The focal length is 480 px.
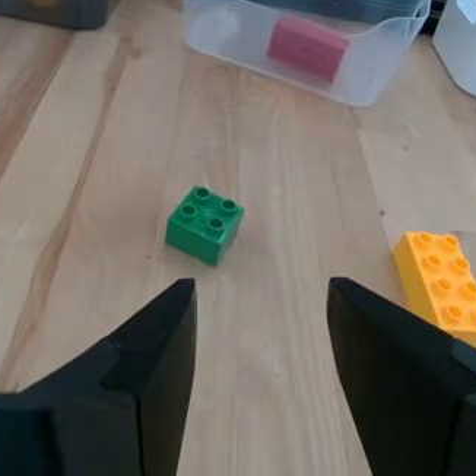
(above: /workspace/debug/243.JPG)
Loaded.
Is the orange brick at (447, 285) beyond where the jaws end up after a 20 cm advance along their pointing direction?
nope
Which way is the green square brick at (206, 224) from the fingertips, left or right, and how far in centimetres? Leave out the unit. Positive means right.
-1.5
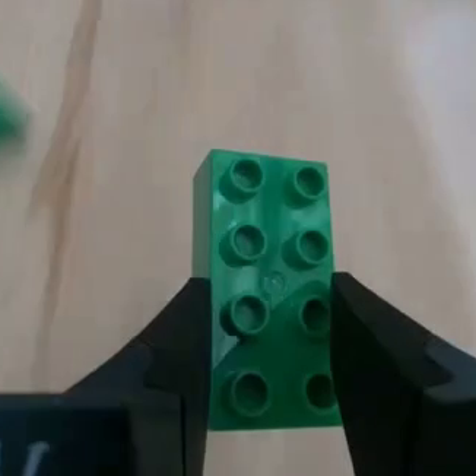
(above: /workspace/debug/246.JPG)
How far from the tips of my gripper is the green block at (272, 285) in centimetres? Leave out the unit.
1.1
